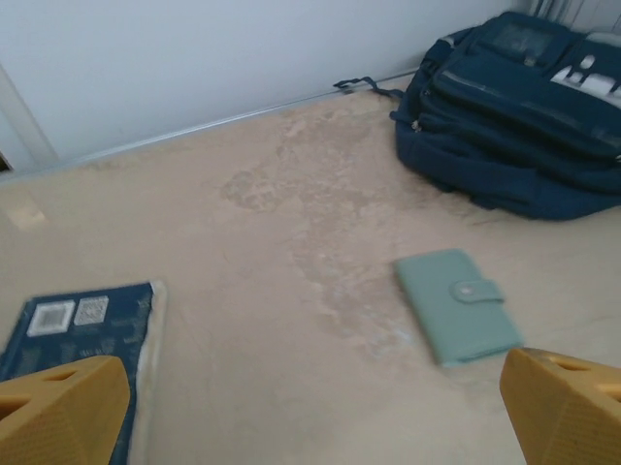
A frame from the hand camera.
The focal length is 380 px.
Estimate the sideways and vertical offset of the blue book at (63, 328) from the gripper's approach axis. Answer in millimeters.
The gripper should go 217 millimeters to the left and 151 millimeters down.
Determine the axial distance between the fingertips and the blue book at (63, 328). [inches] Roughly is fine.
Looks like 7 inches.
